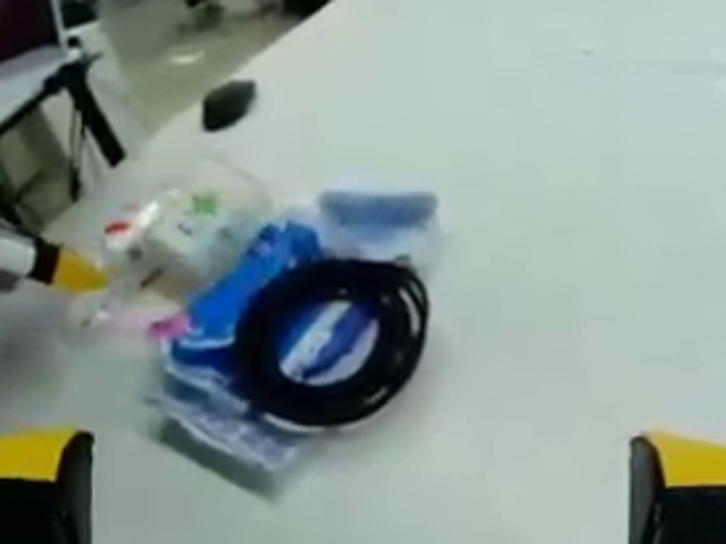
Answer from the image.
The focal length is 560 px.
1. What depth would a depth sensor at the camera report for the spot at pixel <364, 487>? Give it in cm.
26.4 cm
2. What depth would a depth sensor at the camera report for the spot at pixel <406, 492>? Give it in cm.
25.7 cm
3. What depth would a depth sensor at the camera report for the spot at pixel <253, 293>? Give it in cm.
36.1 cm
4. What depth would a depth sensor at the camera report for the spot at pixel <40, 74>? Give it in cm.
55.6 cm
